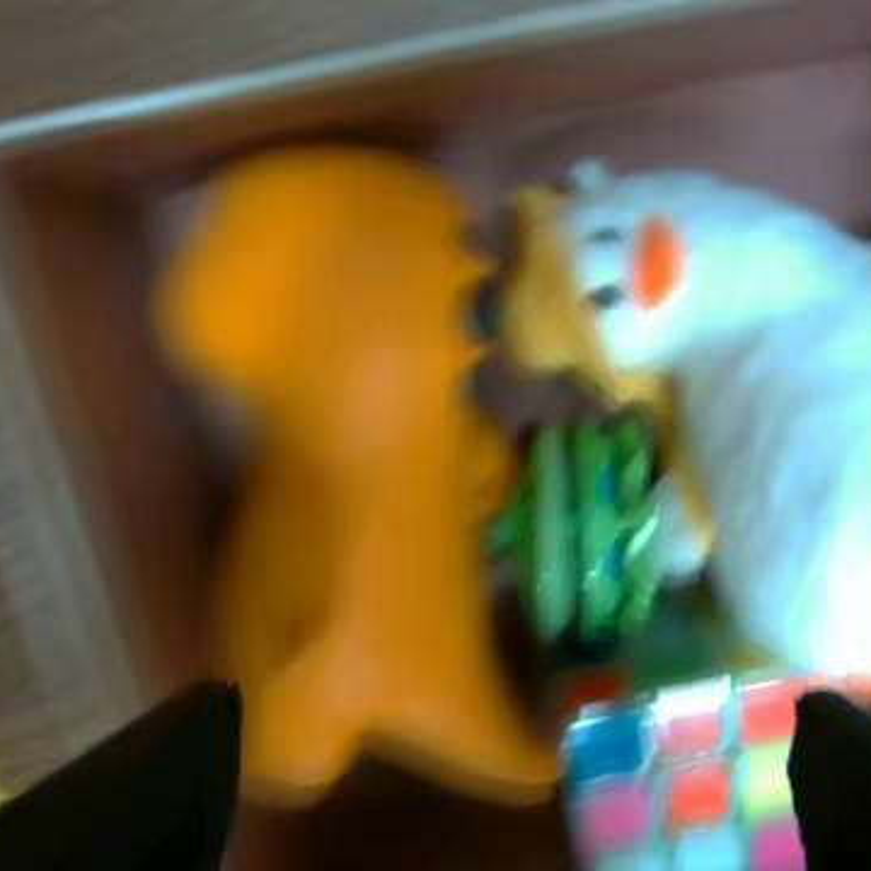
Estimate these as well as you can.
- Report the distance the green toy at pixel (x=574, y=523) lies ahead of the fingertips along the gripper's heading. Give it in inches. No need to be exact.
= 3
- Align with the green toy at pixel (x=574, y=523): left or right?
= right
